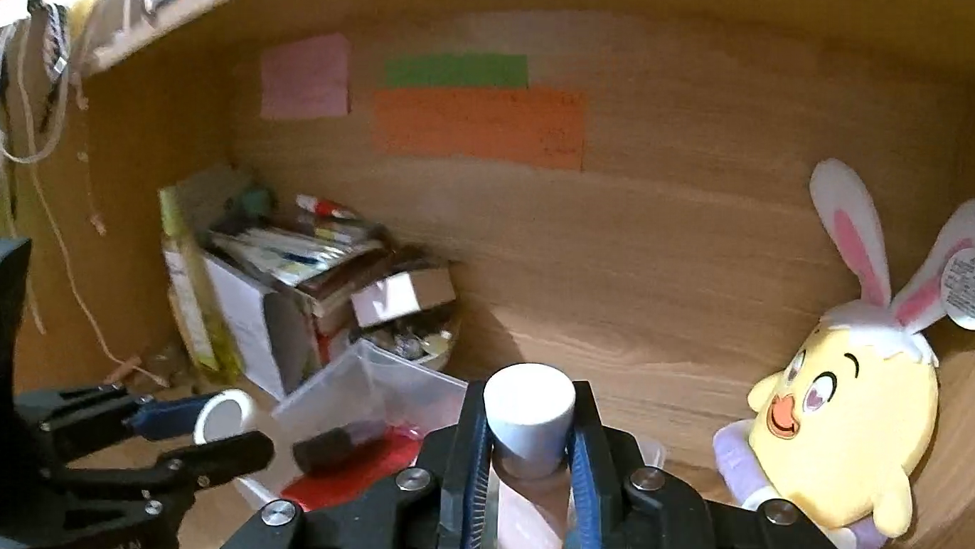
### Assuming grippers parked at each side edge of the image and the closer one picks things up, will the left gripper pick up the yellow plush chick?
no

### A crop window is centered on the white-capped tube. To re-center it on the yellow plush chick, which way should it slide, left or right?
right

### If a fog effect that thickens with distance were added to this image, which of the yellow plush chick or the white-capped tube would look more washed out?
the yellow plush chick

